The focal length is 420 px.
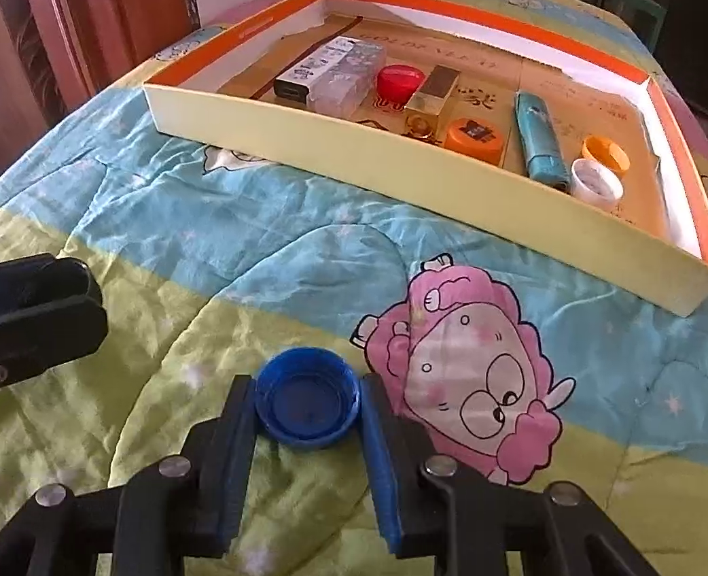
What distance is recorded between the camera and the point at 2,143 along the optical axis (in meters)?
0.461

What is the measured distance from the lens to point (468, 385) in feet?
0.433

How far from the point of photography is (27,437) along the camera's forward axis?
0.353ft

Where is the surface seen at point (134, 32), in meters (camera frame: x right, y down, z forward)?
(-0.179, -0.215, 0.266)

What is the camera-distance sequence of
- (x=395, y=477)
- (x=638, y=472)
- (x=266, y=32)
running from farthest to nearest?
(x=266, y=32), (x=638, y=472), (x=395, y=477)

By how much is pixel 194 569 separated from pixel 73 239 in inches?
5.89

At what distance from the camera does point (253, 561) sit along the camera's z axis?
0.317ft

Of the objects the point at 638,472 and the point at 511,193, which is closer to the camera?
the point at 638,472

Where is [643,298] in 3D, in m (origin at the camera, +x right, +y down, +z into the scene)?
(0.132, 0.006, 0.156)

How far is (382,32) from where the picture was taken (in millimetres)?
299

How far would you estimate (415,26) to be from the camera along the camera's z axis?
1.009ft

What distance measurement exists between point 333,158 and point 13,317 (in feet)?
0.456

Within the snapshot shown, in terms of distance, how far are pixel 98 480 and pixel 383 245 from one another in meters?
0.135

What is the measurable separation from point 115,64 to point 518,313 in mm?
368

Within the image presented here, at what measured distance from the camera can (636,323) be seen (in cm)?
14.8

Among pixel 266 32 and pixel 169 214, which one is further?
pixel 266 32

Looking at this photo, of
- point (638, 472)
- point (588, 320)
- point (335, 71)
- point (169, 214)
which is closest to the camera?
point (638, 472)

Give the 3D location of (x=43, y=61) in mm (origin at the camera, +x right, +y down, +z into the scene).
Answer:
(-341, -257, 320)

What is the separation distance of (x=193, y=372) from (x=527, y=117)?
20.9 centimetres

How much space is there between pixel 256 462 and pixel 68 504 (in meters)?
0.062

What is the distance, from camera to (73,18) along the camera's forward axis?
242mm

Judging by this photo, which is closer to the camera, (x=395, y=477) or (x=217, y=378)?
(x=395, y=477)

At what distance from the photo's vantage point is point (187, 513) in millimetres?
67
